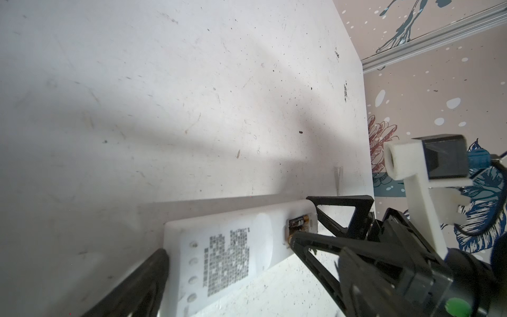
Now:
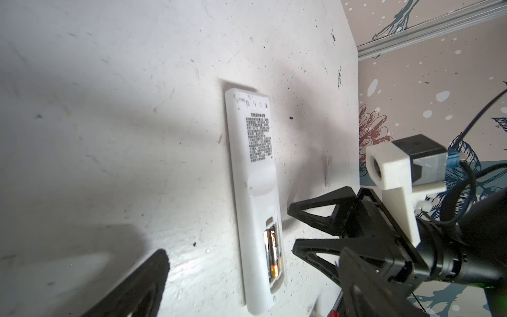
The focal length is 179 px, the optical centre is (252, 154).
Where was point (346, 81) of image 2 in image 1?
[352, 94]
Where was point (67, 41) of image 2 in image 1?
[125, 83]
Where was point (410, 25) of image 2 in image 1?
[412, 37]
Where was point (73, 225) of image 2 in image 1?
[126, 229]
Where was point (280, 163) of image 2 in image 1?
[292, 174]
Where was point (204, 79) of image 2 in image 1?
[224, 103]
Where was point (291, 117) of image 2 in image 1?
[300, 131]
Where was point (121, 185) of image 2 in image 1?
[160, 196]
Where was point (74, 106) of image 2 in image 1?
[129, 132]
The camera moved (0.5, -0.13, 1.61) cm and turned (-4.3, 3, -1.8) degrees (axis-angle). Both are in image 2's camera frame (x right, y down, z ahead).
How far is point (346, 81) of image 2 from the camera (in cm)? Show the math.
In image 1: (352, 94)
Lens distortion: small
Without the rotation = (352, 94) rotated by (4.3, -3, 1.8) degrees = (345, 84)
Shift in y = 84 - 81 = 3 px, too small to triangulate
Depth ~ 52.0 cm
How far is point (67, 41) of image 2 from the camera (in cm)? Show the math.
In image 1: (125, 83)
Lens distortion: small, but non-square pixels can throw off triangulation
Depth ~ 7.7 cm
